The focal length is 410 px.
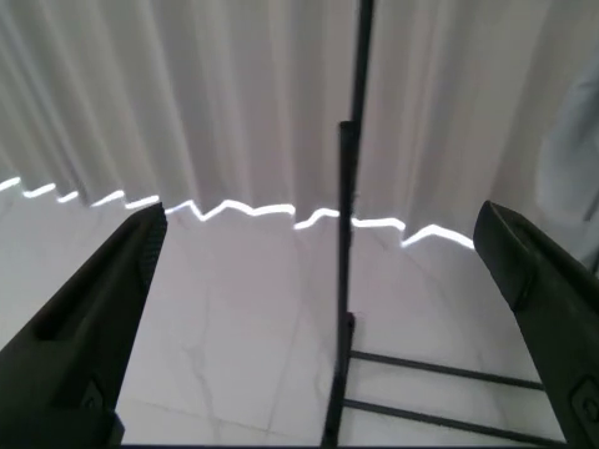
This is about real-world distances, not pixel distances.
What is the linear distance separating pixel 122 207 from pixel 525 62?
1.53m

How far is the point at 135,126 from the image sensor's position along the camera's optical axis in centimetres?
144.8

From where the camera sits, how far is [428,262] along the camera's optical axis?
1449 mm

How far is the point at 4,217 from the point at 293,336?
1371 mm

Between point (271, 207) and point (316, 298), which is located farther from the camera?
point (271, 207)

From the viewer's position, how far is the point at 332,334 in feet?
4.04

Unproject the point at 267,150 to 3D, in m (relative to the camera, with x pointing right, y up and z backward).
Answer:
(-0.114, 0.267, -1.460)

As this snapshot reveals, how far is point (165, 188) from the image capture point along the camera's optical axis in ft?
5.33

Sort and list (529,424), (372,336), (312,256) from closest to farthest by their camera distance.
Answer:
(529,424) < (372,336) < (312,256)

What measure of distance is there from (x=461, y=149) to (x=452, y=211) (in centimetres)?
25.6

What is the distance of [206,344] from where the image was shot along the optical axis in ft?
4.00

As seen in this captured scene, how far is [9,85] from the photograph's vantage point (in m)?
1.43

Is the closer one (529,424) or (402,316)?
(529,424)

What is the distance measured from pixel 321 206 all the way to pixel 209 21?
0.76 m

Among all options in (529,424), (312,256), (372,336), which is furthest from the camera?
(312,256)

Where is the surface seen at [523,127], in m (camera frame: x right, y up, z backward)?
(0.659, 0.285, -1.207)

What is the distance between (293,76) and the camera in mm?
1245

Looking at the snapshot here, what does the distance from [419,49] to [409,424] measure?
1.01m

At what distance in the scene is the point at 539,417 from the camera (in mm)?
1037

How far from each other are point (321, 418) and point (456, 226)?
2.786 feet

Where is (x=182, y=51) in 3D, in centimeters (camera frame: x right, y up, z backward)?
(-36.6, 54.3, -126.3)

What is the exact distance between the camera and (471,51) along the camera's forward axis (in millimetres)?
1109
